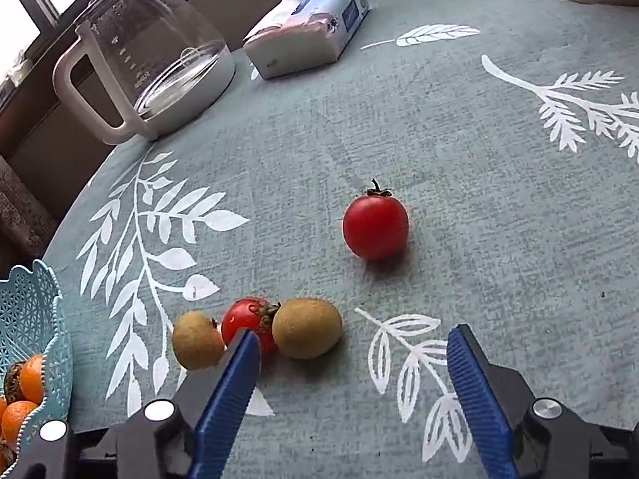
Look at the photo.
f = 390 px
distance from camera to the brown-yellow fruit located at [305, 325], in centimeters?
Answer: Around 14.7 centimeters
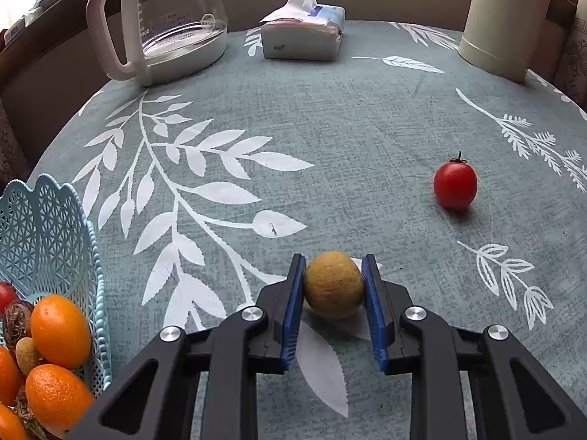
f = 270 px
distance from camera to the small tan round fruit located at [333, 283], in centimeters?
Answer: Around 10.4 centimeters
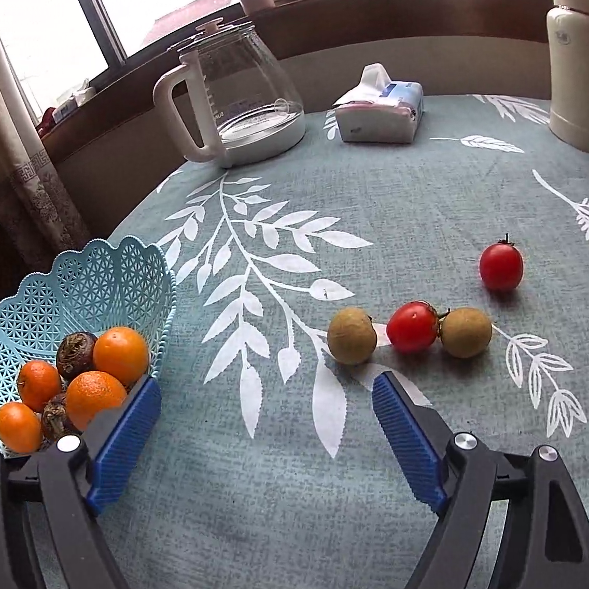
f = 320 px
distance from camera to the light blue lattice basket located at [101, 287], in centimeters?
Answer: Around 25.4 centimeters
